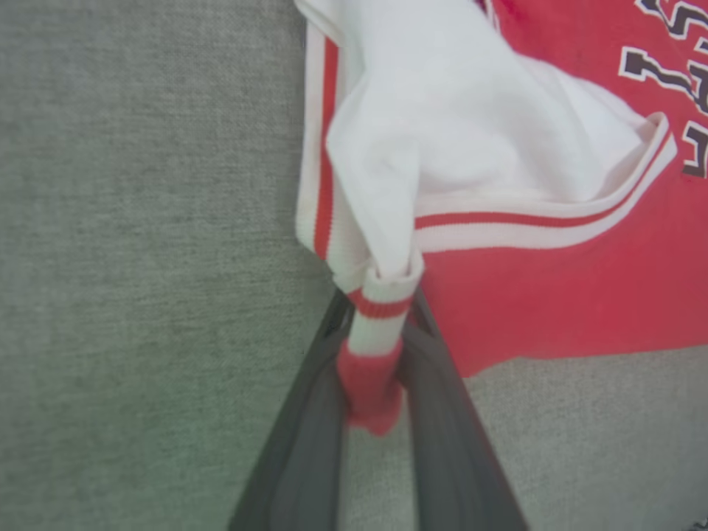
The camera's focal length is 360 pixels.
Tell me how far into the scene the spot at pixel <51, 321> sits, measured from the camera. Answer in centimetres. -> Maybe 10.0 cm.
i need the depth for the spot at pixel <620, 203>
Answer in centimetres. -> About 11.0 cm from the camera.
Camera-to-spot at pixel <515, 330> range, in centimetres? -> About 12.5 cm.
If I'm looking through this camera, how far away is the spot at pixel <206, 204>, in centimetres? -> Roughly 10.6 cm from the viewpoint.
Tell me how far into the scene the spot at pixel <655, 140> sits, measured from the camera. Answer in centimetres. -> The depth is 11.4 cm.
What's the straight distance from the spot at pixel <206, 204> over to the spot at pixel <186, 38>, in centimetres? -> roughly 4.7 cm
In the actual world, the spot at pixel <515, 330> is how far from the spot at pixel <4, 462>, in centimetres? -> Best guess: 15.3 cm.
